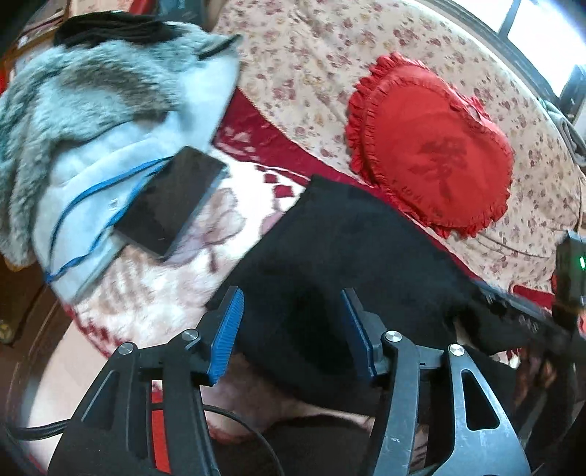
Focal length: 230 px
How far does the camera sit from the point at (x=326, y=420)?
approx. 16.1 centimetres
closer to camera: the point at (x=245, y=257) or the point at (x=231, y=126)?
the point at (x=245, y=257)
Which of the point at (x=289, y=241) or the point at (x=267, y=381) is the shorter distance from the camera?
the point at (x=267, y=381)
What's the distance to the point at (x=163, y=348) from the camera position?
approx. 7.2 centimetres
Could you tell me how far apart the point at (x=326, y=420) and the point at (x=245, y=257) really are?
approx. 17.8 centimetres
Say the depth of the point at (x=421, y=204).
approx. 40.4 centimetres
